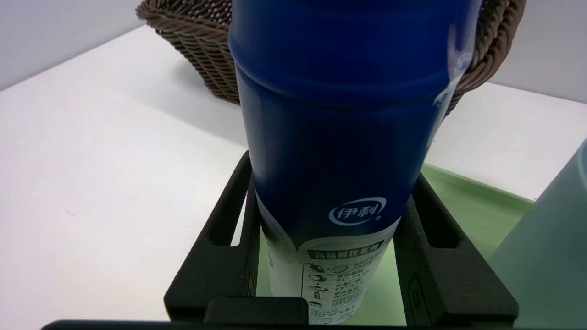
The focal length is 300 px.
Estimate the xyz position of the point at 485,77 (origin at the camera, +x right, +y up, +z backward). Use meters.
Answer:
(0.106, 0.050, -0.164)

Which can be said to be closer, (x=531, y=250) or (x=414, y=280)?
(x=414, y=280)

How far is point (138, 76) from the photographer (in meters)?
0.39

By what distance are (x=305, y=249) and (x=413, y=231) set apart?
34 millimetres

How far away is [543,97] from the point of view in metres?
0.30

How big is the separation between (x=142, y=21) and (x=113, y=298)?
19.04 inches

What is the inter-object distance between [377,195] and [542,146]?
10.34 inches

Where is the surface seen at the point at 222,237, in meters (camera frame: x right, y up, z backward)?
(-0.023, -0.022, -0.094)

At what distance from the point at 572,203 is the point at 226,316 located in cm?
12.3

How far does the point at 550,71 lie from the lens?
0.938 ft

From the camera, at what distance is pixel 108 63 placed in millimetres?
423

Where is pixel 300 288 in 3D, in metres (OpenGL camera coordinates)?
(0.002, -0.047, -0.114)

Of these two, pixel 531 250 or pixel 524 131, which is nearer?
pixel 531 250

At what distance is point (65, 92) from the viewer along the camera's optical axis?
37.4 cm

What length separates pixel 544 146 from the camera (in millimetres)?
254

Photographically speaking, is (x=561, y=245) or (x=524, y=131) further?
(x=524, y=131)

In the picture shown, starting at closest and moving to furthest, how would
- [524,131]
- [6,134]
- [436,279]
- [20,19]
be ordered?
[436,279], [524,131], [6,134], [20,19]

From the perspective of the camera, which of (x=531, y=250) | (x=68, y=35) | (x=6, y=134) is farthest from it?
(x=68, y=35)

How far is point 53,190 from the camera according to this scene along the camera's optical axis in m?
0.26

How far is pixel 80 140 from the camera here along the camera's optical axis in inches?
12.00

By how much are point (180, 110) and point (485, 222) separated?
305mm

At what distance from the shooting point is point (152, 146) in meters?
0.29

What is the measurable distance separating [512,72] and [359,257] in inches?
12.45
